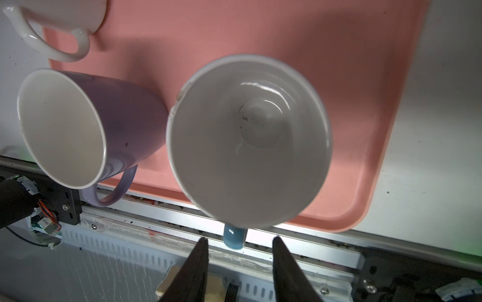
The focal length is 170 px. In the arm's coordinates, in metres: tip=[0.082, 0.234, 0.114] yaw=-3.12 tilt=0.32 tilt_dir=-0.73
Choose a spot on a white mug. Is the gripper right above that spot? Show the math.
White mug: pixel (76, 17)
Going straight down, the gripper lands at: (245, 228)
Gap right in the image ~ -0.185 m
Gap up in the image ~ 0.148 m
Image right, in the arm's axes = (cos(yaw), sin(yaw)) = (cos(-3.12), sin(-3.12)) = (-1.000, -0.022)
Image up, in the arm's axes = (-sin(yaw), cos(yaw)) = (0.022, -1.000)
Move = gap right * image right + gap up * image up = -0.185 * (-1.000, -0.022) + 0.148 * (0.022, -1.000) = (0.188, -0.144) m
Goal = tip + move = (0.082, 0.234) + (0.188, -0.144) = (0.270, 0.090) m
Length of the move = sqrt(0.188**2 + (-0.144)**2) = 0.237 m
Lined up (within 0.02 m)? 0.237 >= 0.02, so no
